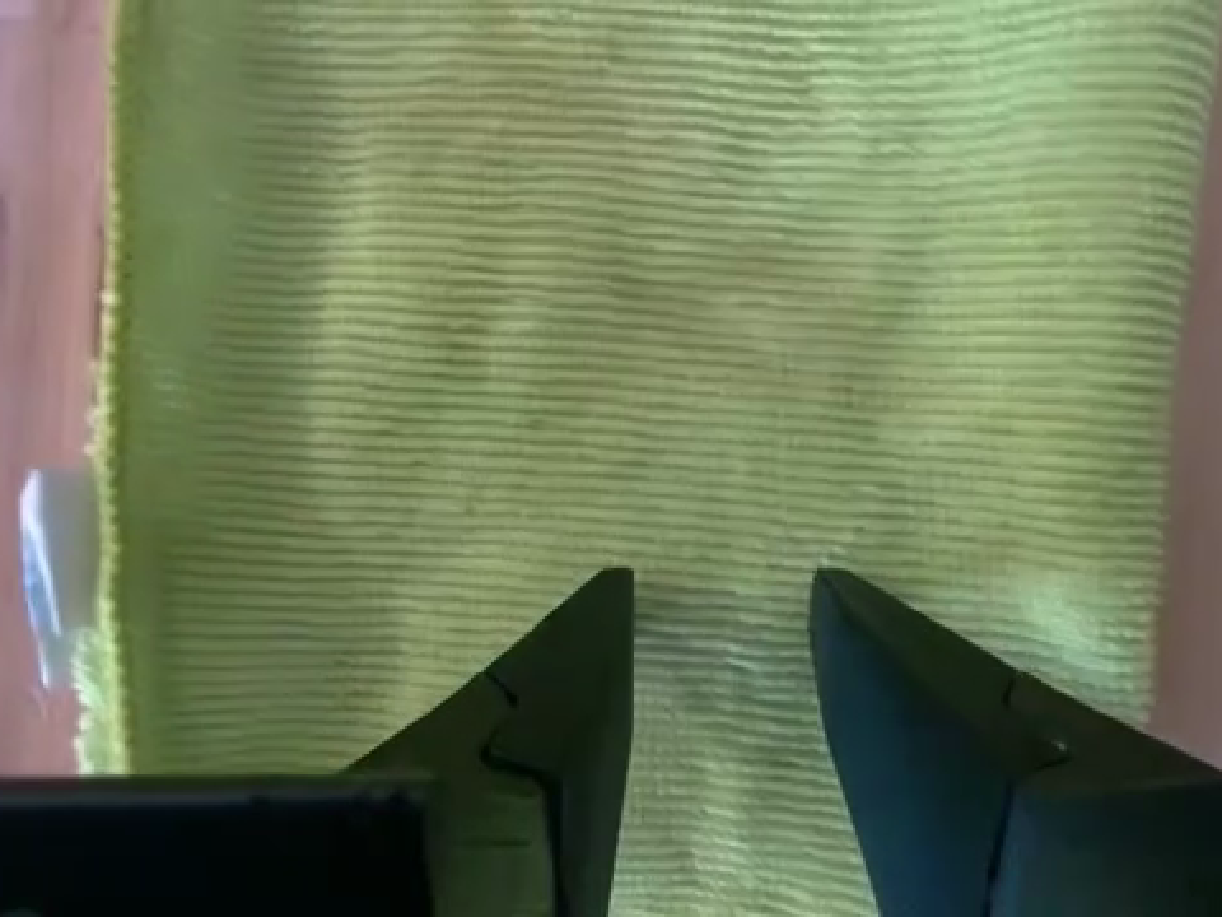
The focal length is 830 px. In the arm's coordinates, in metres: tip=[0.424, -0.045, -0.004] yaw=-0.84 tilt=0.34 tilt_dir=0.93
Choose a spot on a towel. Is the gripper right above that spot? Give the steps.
Towel: at (673, 289)
Going straight down, the gripper lands at: (736, 607)
Error right in the picture ~ -0.008 m
Error up in the picture ~ 0.043 m
Picture right, in the arm's axes = (cos(yaw), sin(yaw)) = (cos(-0.84), sin(-0.84)) = (0.667, -0.745)
Picture up, in the arm's axes = (-sin(yaw), cos(yaw)) = (0.745, 0.667)
Move = error right * picture right + error up * picture up = -0.008 * (0.667, -0.745) + 0.043 * (0.745, 0.667) = (0.027, 0.035) m
Target = tip + move = (0.424, -0.045) + (0.027, 0.035) = (0.451, -0.010) m
Length of the move = sqrt(0.027**2 + 0.035**2) = 0.044 m
Lined up (within 0.02 m)? 0.044 >= 0.02, so no
